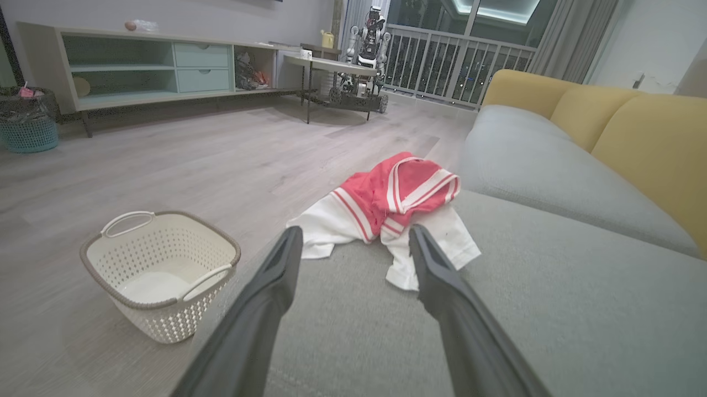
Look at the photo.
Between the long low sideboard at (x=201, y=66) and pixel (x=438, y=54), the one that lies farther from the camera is pixel (x=438, y=54).
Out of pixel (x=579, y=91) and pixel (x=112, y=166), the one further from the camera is pixel (x=579, y=91).
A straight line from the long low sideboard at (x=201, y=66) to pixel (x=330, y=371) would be 2.17 m long.
